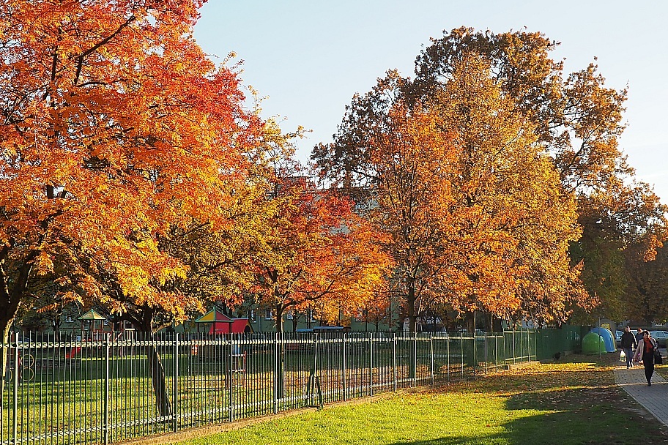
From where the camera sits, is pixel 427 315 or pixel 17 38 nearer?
pixel 17 38

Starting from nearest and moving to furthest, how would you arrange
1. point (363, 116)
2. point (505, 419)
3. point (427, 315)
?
point (505, 419) < point (427, 315) < point (363, 116)

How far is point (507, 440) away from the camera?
13846 mm

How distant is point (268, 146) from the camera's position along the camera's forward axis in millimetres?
21335

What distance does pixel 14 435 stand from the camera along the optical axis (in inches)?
442

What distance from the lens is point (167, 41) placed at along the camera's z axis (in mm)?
11772

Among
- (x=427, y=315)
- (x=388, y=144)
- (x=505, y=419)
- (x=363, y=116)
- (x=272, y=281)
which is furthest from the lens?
(x=363, y=116)

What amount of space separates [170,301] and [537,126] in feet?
101

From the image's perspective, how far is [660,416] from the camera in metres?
17.1

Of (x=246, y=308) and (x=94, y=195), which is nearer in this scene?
(x=94, y=195)

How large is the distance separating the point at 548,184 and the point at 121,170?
25160 millimetres

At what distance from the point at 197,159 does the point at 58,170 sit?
223 centimetres

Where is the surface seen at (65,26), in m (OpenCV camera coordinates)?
(-3.71, -2.71, 11.16)

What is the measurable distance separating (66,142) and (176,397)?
227 inches

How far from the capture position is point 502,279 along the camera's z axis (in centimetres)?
2939

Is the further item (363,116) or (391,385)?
(363,116)

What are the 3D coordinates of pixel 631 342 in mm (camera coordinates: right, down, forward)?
(13183, 5348, 37359)

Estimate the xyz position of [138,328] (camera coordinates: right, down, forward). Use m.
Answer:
(-4.33, 2.37, 18.01)

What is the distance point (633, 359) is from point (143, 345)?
2893 centimetres

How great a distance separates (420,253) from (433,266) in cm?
82

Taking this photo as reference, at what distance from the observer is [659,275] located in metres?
65.5

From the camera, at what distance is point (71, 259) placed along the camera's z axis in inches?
477

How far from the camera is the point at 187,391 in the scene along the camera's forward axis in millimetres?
14984
